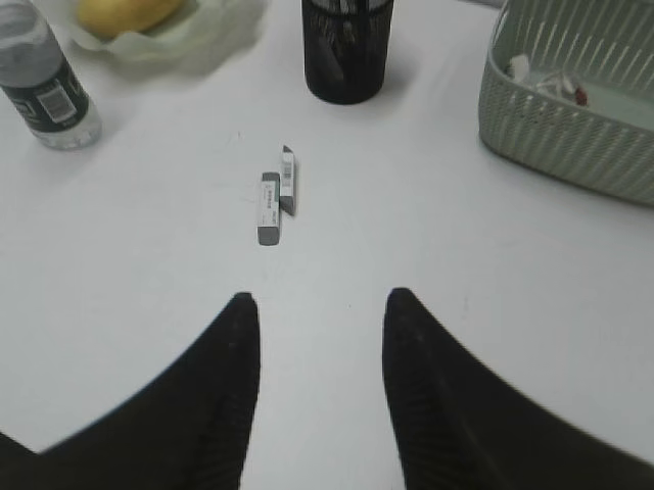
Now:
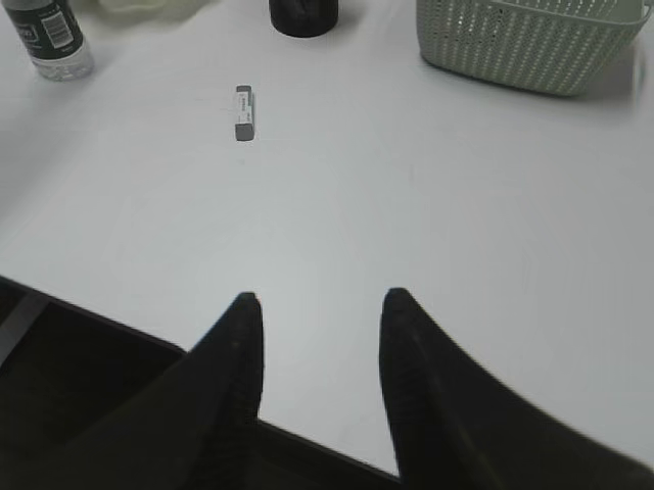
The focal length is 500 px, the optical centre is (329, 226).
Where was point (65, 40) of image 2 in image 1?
[66, 113]
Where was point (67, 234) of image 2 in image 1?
[61, 365]
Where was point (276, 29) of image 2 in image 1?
[312, 92]
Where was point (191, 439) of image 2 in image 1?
on the gripper
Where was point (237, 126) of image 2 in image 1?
[260, 228]
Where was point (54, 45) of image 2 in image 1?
[54, 119]
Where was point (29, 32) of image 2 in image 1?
[25, 107]
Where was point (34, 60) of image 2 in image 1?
[33, 132]
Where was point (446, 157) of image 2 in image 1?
[505, 284]
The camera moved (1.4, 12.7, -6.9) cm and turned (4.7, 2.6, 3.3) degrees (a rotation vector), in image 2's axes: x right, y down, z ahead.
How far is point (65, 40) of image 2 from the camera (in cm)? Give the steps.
In image 1: (66, 113)
Lens distortion: small
Corrected for the turn = (66, 113) rotated by (-4.7, -2.6, -3.3) degrees = (35, 169)
Parallax in y = 169 - 40 = 129 px
Pixels from centre = 169 - 226 = -57 px
Depth = (focal length × move down - pixels from centre × move ahead) / parallax = (500 × 12.7 - (-57) × (-6.9)) / 129 = (6350 - 393.3) / 129 = 5956.7 / 129 = 46.2 cm
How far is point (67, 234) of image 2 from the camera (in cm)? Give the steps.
In image 1: (61, 365)
Lens distortion: small
Corrected for the turn = (61, 365) rotated by (-4.7, -2.6, -3.3) degrees = (33, 432)
Parallax in y = 432 - 234 = 198 px
Pixels from centre = 432 - 226 = 206 px
Depth = (focal length × move down - pixels from centre × move ahead) / parallax = (500 × 12.7 - 206 × (-6.9)) / 198 = (6350 - (-1421.4)) / 198 = 7771.4 / 198 = 39.2 cm
